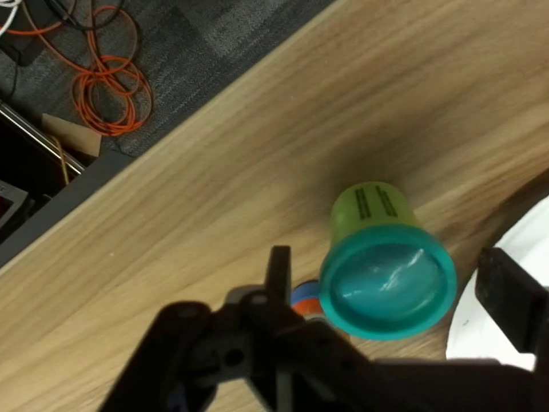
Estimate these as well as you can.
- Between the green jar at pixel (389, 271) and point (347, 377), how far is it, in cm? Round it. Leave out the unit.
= 8
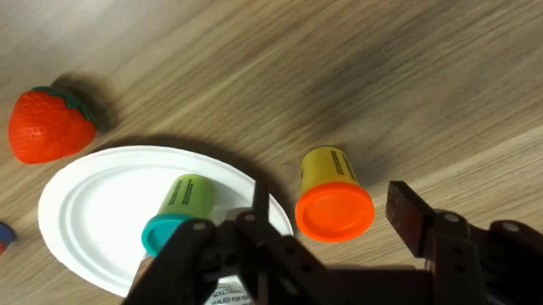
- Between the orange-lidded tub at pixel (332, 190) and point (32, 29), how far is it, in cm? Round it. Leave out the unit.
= 21
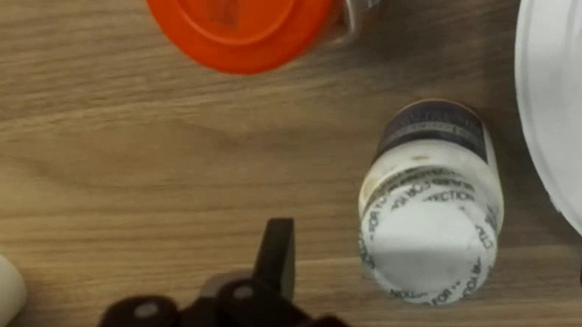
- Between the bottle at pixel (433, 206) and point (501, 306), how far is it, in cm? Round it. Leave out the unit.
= 13
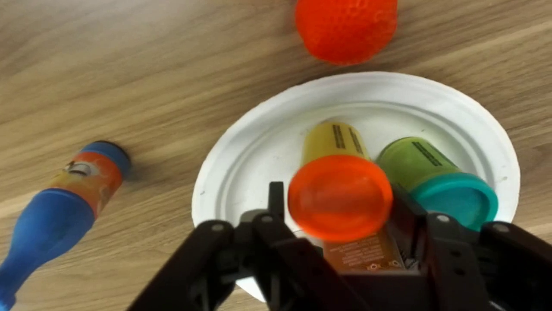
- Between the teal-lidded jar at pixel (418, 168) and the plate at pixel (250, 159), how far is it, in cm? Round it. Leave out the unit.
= 10
